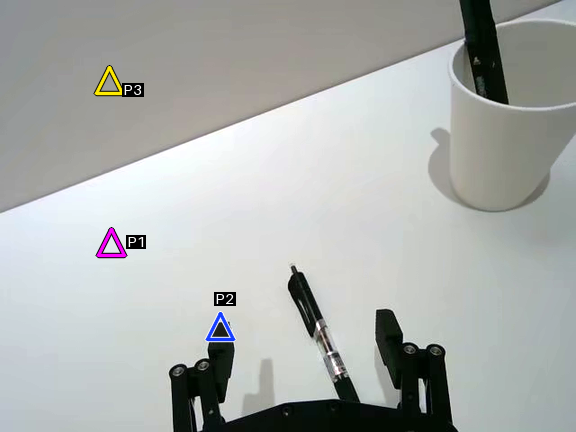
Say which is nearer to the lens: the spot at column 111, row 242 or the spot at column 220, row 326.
spot at column 220, row 326

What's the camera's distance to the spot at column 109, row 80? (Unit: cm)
33.8

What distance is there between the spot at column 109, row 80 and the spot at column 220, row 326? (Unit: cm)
28.0

